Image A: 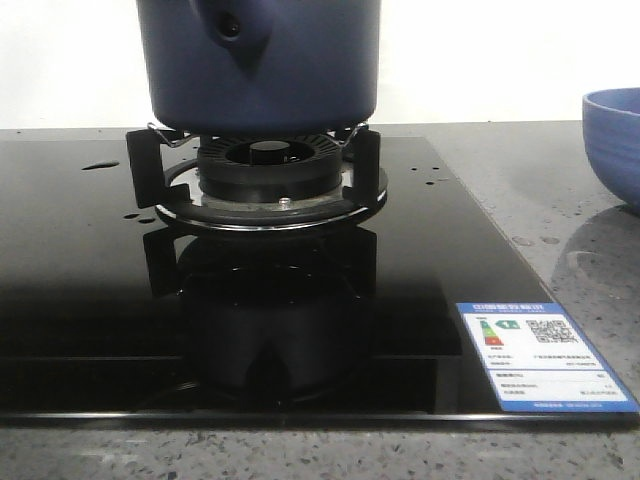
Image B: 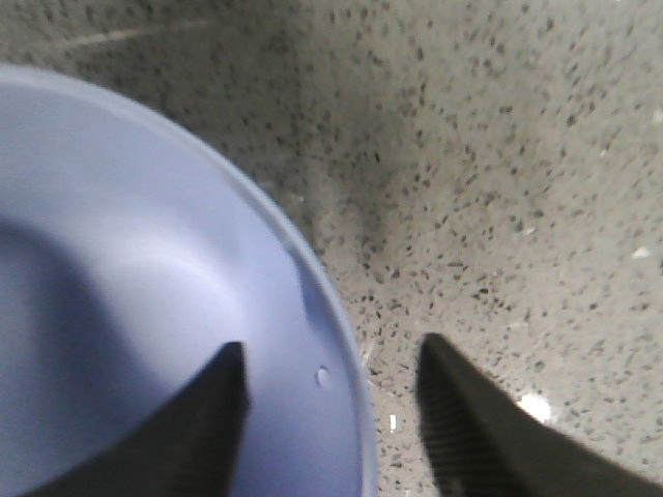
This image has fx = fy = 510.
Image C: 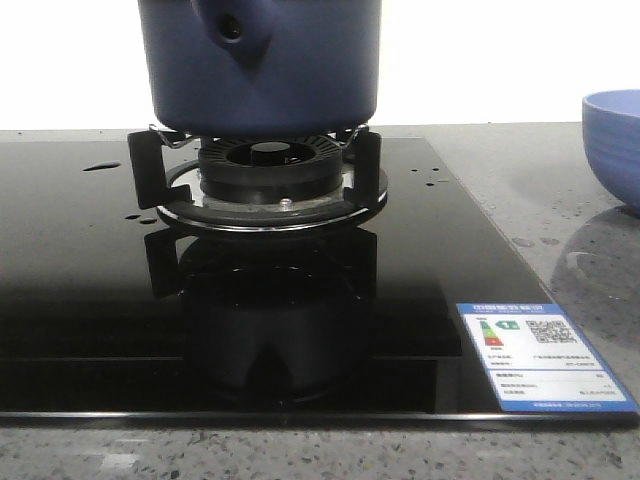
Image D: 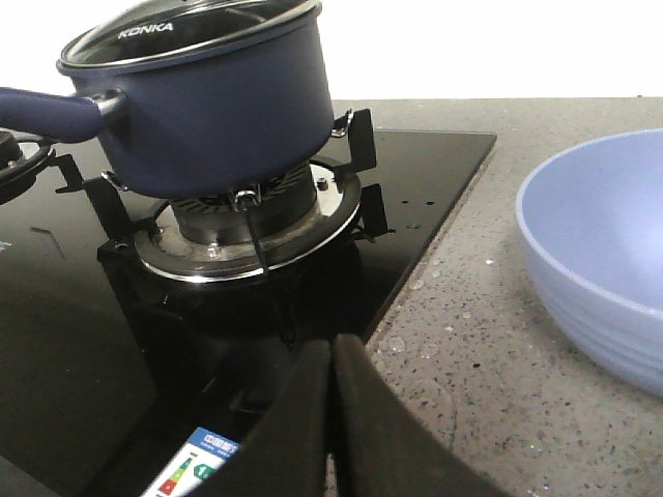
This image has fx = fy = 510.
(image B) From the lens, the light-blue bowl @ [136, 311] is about 6.5 inches away.
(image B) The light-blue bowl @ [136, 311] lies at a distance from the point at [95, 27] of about 3.6 inches.
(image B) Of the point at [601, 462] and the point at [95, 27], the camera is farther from the point at [95, 27].
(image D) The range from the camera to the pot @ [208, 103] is 10.7 inches.
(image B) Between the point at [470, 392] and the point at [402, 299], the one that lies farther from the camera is the point at [402, 299].
